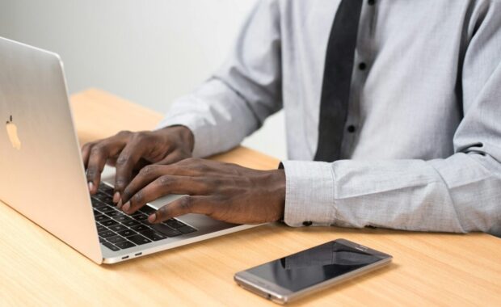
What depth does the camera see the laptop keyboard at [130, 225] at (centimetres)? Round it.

Its depth is about 124 cm.

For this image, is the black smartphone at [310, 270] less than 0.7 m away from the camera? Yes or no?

no

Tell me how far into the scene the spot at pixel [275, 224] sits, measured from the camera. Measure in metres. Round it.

About 1.28 m from the camera.

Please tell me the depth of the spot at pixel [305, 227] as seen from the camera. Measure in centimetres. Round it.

The depth is 128 cm.

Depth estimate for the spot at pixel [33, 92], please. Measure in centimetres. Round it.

About 113 cm.

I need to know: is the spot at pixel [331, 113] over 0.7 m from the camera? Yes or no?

yes

